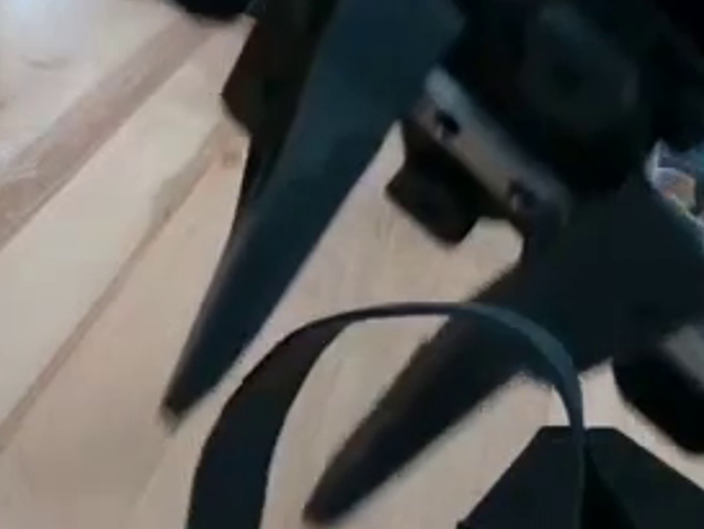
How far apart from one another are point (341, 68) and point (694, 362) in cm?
10.0

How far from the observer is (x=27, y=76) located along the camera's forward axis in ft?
1.451

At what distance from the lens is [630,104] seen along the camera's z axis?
0.493ft

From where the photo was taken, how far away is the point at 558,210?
0.164 metres

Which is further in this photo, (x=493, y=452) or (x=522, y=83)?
(x=493, y=452)

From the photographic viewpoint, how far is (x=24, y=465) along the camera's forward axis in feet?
0.930

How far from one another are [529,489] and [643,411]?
117 mm

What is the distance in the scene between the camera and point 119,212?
1.263 feet

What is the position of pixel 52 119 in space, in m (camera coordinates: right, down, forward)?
(-0.136, -0.066, 0.421)

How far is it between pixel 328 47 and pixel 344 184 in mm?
23

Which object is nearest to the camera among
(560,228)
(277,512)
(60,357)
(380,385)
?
(560,228)

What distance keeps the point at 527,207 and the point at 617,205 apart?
0.087 feet

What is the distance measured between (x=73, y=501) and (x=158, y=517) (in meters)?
0.026

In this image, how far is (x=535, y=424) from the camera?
0.349 m

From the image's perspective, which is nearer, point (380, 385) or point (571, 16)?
point (571, 16)

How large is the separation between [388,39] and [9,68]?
0.352 meters

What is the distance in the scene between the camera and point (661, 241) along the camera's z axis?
144 millimetres

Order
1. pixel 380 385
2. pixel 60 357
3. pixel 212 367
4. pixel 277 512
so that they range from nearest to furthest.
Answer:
pixel 212 367, pixel 277 512, pixel 60 357, pixel 380 385

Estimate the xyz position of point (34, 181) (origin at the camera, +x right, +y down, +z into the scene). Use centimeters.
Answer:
(-13.2, -3.4, 38.6)

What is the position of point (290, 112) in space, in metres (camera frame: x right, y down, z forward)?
(-0.009, -0.024, 0.139)

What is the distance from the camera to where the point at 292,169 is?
0.441ft

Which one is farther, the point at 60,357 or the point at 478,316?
the point at 60,357

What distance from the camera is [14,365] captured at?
31.2cm
